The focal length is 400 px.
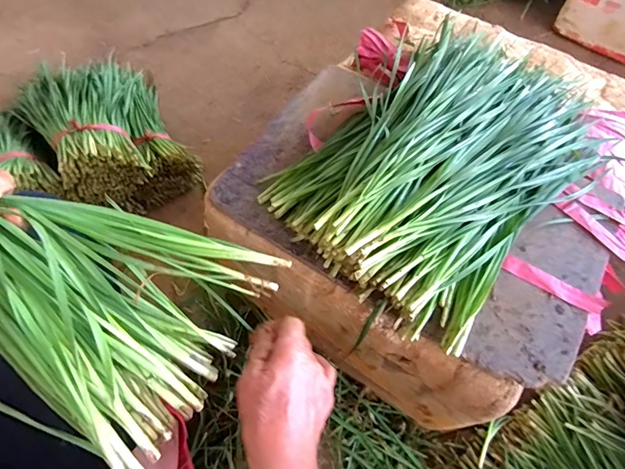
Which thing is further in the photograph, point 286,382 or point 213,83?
point 213,83

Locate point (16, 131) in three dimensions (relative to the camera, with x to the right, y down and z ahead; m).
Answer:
(-0.569, -0.197, 0.770)

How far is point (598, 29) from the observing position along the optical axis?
102.0 centimetres

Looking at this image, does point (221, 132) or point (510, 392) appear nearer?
point (510, 392)

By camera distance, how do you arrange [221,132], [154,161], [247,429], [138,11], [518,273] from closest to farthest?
[247,429] → [518,273] → [154,161] → [221,132] → [138,11]

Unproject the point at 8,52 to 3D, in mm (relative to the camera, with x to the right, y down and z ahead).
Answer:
(-816, -489, 1074)

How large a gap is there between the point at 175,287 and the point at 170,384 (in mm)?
479

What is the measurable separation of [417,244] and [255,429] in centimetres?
22.0

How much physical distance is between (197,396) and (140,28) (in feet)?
3.747

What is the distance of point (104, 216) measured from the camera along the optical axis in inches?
11.67

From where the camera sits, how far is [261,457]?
0.278 m

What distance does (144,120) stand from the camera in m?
0.845

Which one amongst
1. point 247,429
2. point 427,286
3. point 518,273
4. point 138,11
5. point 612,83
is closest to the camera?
point 247,429

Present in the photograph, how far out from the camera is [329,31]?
3.748ft

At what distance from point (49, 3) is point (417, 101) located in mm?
1215

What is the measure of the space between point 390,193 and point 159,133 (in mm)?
598

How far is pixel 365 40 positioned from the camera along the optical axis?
0.603 m

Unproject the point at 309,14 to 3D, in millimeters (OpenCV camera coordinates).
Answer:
(-9, -636, 1151)

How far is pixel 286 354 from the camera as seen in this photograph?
317 mm

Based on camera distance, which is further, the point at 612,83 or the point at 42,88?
the point at 42,88

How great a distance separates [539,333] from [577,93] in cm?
35.0

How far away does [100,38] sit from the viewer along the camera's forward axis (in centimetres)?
111.6

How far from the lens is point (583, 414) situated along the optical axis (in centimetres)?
52.2
